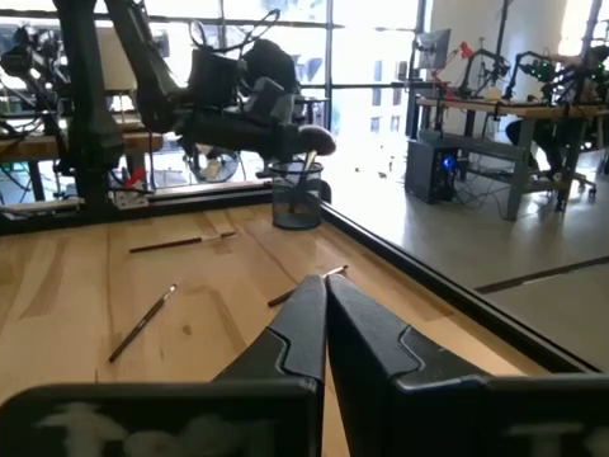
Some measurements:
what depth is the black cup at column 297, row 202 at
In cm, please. It's roughly 67.4 cm from the lens.
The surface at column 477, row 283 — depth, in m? 2.248 m, roughly.
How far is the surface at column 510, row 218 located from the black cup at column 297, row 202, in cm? 297.4 cm
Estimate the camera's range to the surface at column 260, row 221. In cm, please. Estimated at 71.4 cm.
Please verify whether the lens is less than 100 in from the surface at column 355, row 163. No.
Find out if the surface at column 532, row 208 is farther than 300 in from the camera No.
